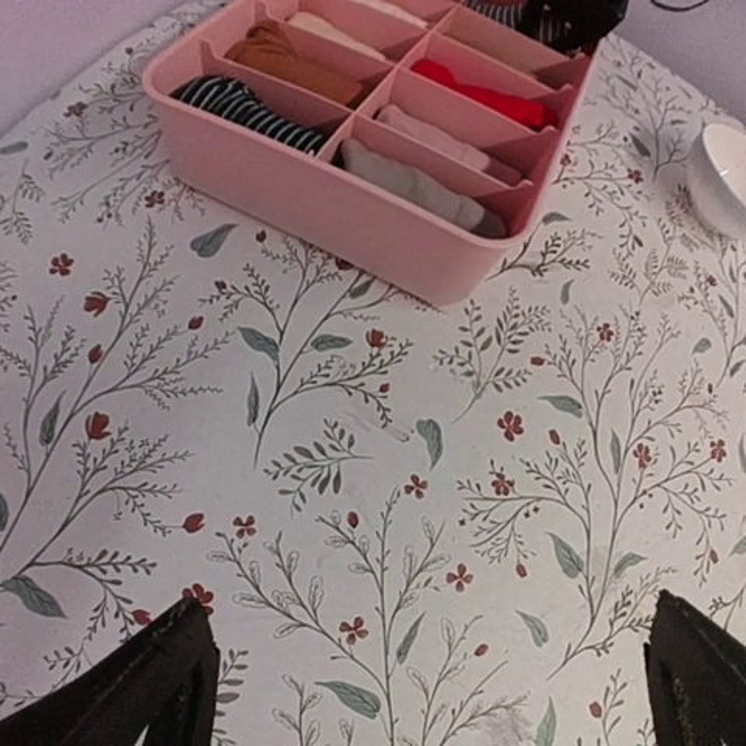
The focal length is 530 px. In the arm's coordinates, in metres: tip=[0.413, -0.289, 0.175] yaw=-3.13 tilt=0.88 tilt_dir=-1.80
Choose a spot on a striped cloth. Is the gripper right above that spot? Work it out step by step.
Striped cloth: pixel (226, 97)
Going straight down, the gripper lands at: (340, 597)
Error right in the image ~ -0.094 m
Error up in the image ~ 0.262 m
Image right, in the arm's axes = (cos(yaw), sin(yaw)) = (cos(-3.13), sin(-3.13)) = (-1.000, -0.012)
Image up, in the arm's axes = (-sin(yaw), cos(yaw)) = (0.012, -1.000)
Move = error right * image right + error up * image up = -0.094 * (-1.000, -0.012) + 0.262 * (0.012, -1.000) = (0.097, -0.261) m
Goal = tip + move = (0.413, -0.289) + (0.097, -0.261) = (0.510, -0.550) m
Distance to move = sqrt(0.097**2 + (-0.261)**2) = 0.278 m
Lined up (within 0.02 m)? 0.278 >= 0.02, so no
